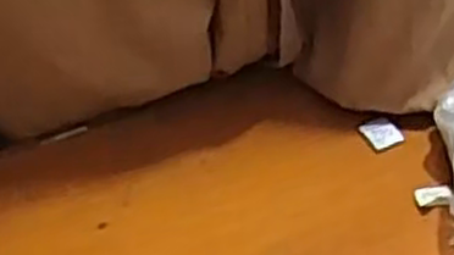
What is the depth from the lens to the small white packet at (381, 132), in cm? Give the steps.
Opposite edges: (365, 140), (397, 126)
Actual span across the view: about 3.1 cm
Apparent span = sqrt((397 - 365)^2 + (140 - 126)^2) = 35 px
Focal length: about 930 px
Depth = focal length * actual span / apparent span = 930 * 3.1 / 35 = 82.4 cm
